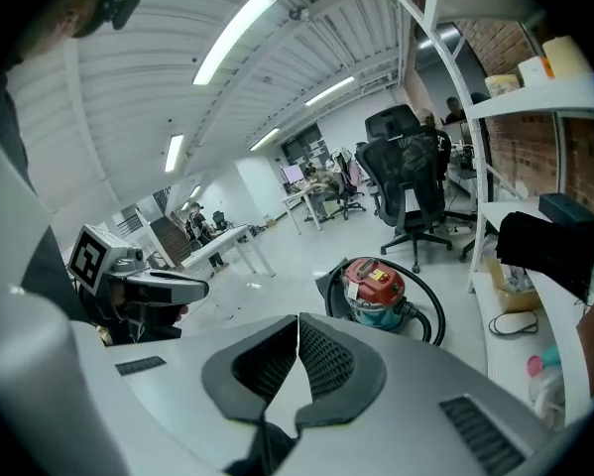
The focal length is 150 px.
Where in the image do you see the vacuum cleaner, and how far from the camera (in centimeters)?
(378, 290), 60.7 centimeters

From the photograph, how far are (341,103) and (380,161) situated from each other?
14.633 ft

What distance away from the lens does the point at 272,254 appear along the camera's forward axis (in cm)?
272.3

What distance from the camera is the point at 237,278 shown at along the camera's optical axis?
242.0cm

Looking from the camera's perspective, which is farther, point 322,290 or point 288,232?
point 288,232

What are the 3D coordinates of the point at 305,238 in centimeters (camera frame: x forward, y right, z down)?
(270.2, 16.0, 0.9)

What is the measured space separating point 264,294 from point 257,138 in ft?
15.20

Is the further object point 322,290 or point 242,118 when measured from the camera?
point 242,118

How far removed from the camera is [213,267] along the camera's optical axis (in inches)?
130.84

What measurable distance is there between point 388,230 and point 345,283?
1.34 meters

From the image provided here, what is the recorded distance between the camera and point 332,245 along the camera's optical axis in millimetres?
2047

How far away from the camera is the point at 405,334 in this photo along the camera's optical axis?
673 millimetres

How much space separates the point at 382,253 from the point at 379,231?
533mm

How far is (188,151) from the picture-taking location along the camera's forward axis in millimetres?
2785

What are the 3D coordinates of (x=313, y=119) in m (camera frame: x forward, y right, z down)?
(4.170, 0.534, -3.874)

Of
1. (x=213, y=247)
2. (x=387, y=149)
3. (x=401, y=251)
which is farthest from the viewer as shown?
(x=213, y=247)

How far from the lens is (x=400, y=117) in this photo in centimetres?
61.8

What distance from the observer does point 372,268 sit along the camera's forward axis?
0.71 meters
